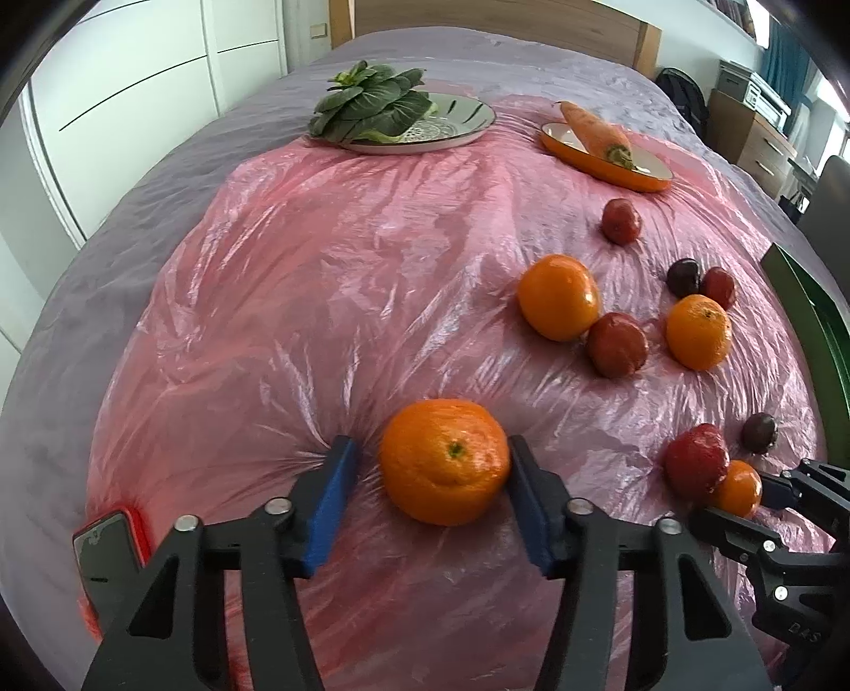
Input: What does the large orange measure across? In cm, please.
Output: 4.0
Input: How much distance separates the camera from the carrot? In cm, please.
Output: 24.9
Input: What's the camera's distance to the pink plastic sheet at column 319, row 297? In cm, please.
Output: 14.2
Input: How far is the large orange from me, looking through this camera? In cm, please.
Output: 8.8
